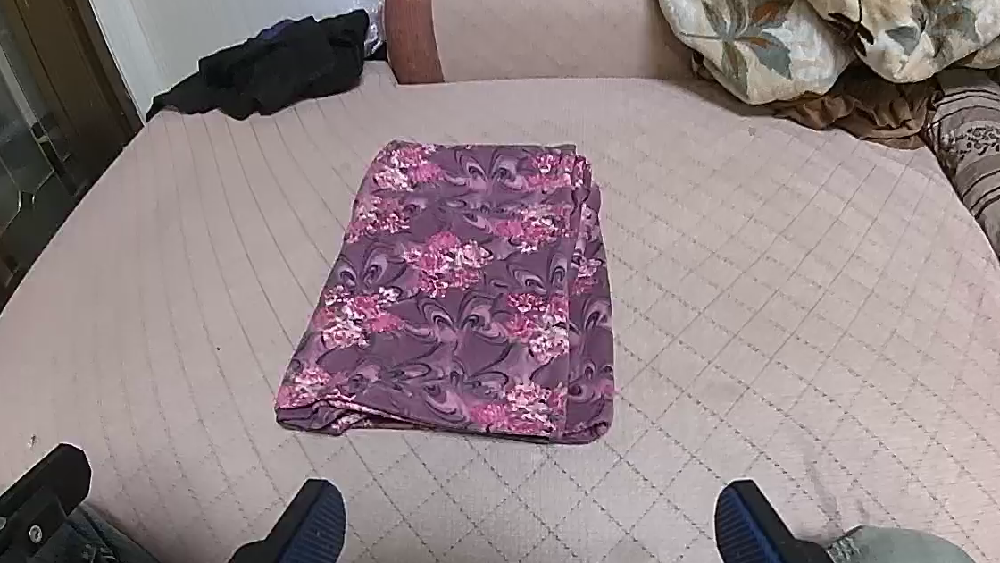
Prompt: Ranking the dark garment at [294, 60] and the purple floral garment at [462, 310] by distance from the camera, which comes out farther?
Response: The dark garment is further away.

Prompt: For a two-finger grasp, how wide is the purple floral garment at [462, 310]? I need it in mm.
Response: It measures about 222mm.

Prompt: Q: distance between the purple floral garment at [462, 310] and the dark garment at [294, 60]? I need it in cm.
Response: roughly 57.9cm

